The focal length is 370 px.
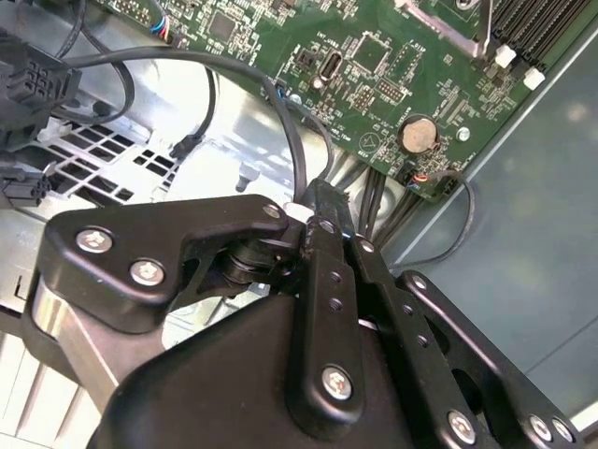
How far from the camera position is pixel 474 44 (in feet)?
0.489

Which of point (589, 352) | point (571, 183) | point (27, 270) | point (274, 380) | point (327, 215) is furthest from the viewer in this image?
point (589, 352)

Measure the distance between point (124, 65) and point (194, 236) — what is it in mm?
154

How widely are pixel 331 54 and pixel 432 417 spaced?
17.5cm

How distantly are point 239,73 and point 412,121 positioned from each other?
0.328 ft

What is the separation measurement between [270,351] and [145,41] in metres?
0.201

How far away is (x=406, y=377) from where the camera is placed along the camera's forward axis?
7.5 centimetres

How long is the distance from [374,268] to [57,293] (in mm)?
84

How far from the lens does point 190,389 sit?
0.057m

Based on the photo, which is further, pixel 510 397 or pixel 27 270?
pixel 27 270

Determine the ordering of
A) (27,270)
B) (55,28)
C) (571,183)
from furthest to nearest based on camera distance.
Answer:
1. (571,183)
2. (55,28)
3. (27,270)

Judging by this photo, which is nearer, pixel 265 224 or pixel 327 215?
pixel 265 224

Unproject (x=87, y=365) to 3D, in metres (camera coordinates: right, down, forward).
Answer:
(-0.037, 0.025, 0.064)

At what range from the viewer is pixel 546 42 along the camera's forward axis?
0.195 meters

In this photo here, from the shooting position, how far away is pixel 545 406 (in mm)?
89

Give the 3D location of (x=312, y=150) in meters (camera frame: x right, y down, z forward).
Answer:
(0.010, -0.047, 0.239)

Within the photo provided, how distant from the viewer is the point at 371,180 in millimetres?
245

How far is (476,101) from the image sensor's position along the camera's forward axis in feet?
0.692

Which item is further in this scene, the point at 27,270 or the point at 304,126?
the point at 304,126

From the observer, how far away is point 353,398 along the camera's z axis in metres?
0.061

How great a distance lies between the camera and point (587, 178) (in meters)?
0.225

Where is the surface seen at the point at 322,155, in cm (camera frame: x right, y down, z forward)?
(1.6, -4.3, 24.0)

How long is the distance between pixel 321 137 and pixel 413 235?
0.090 meters
